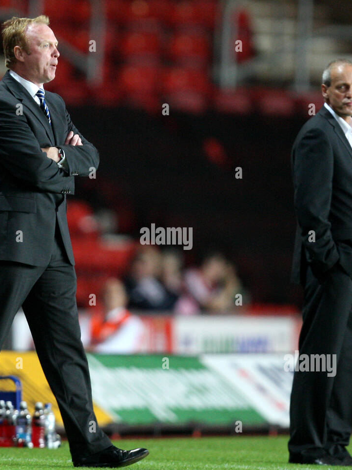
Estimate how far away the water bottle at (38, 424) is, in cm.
918.0
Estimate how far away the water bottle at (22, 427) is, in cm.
913.3
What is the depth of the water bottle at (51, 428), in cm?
922.7
